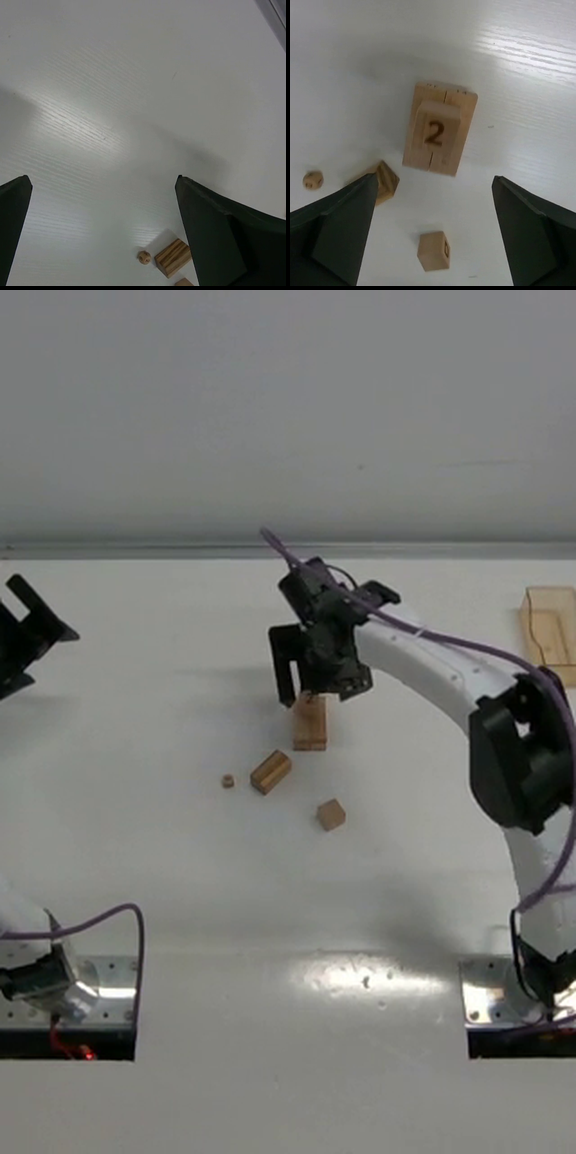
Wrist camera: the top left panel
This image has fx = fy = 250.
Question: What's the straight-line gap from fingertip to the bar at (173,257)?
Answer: approx. 0.330m

